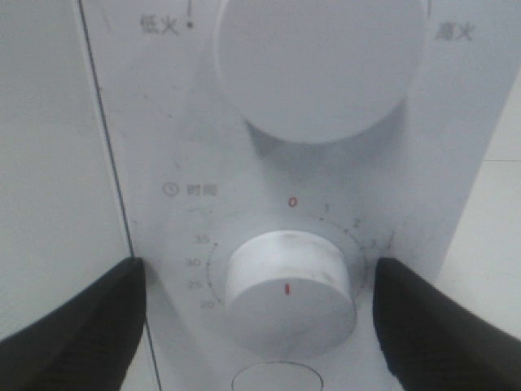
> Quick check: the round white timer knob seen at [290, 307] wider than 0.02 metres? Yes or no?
Yes
